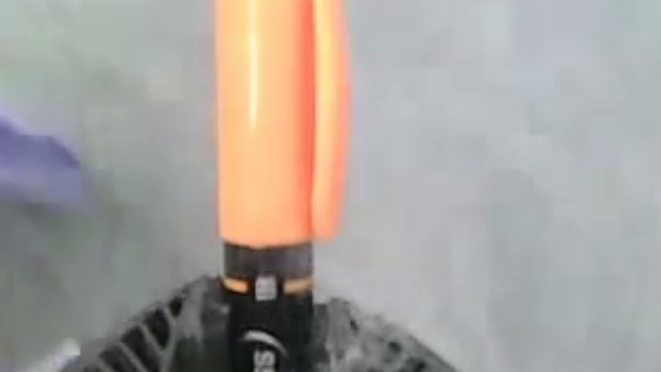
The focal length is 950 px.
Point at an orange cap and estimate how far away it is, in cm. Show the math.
Position in the image: (281, 60)
Opposite edges: (216, 68), (347, 68)
Size in pixels = 347 - 216 = 131 px
Real size ≈ 1.6 cm
Distance from the camera = focal length * real size / size in pixels = 950 * 1.6 / 131 = 11.6 cm
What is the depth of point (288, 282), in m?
0.118
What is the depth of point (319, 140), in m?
0.117
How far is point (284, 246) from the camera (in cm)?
11.7
